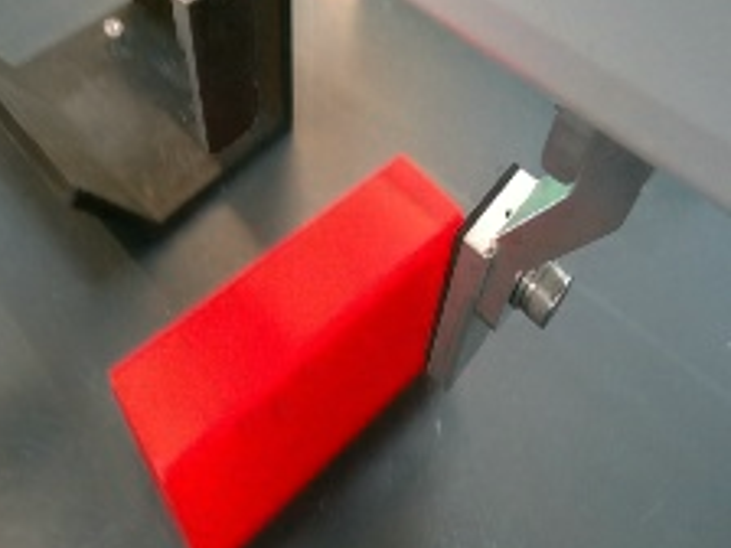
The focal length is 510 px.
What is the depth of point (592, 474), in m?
0.16
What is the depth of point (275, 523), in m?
0.15
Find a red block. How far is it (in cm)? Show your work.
Pixel: (236, 406)
Edge pixels: (157, 478), (443, 197)
Span in pixels = sqrt((443 - 157)^2 + (478 - 197)^2) = 401 px
Real span: about 9.9 cm
Distance = focal length * real span / span in pixels = 510 * 9.9 / 401 = 12.6 cm
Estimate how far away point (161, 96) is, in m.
0.24
